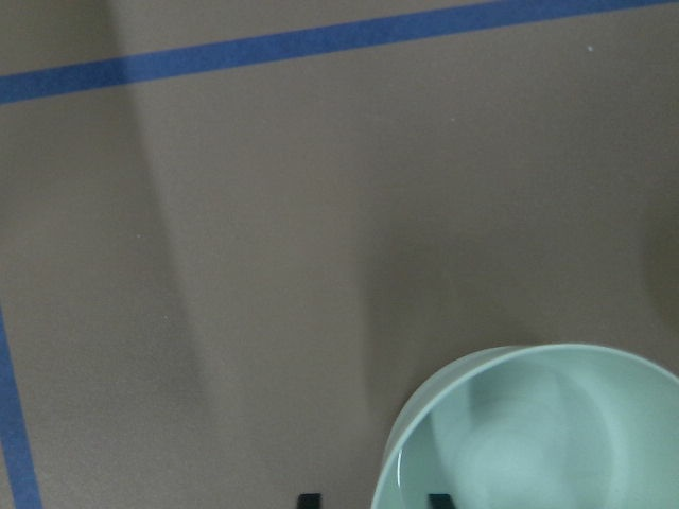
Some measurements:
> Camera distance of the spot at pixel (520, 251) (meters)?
0.187 meters
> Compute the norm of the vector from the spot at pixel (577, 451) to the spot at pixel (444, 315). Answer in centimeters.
7.5 centimeters
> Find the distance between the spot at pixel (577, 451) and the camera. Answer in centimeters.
19.1 centimeters
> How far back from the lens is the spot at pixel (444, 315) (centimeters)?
18.6 centimeters
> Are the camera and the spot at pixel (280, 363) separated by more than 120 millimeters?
yes
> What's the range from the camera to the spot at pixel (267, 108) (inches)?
7.1 inches
